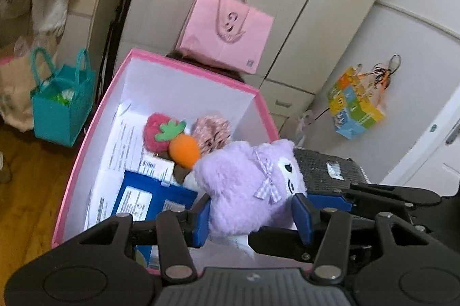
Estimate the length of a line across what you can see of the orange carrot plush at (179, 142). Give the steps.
Real size ≈ 3.5 cm
Endpoints: (168, 153), (189, 135)
Size in pixels = √((189 − 168)² + (153 − 135)²) = 28 px
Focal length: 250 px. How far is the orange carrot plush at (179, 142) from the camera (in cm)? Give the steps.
Depth = focal length × real size ÷ size in pixels = 250 × 3.5 ÷ 28 = 31.2 cm
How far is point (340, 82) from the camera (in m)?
1.08
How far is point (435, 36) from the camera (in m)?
0.74
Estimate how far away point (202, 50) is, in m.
0.87
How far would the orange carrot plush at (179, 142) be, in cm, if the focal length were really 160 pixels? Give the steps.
Depth = focal length × real size ÷ size in pixels = 160 × 3.5 ÷ 28 = 20.0 cm
